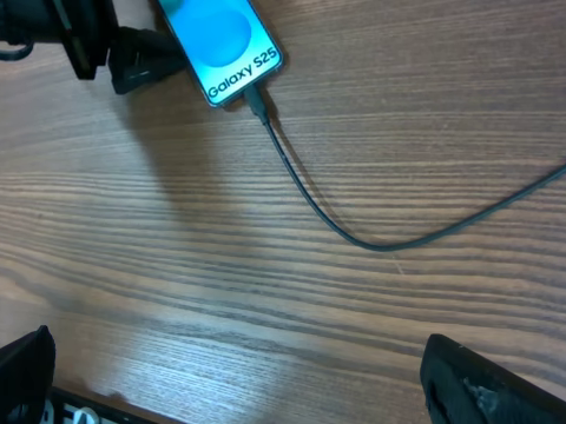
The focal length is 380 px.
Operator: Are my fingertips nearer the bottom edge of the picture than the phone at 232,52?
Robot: yes
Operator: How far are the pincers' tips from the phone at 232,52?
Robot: 27 centimeters
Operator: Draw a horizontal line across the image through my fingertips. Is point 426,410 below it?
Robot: yes
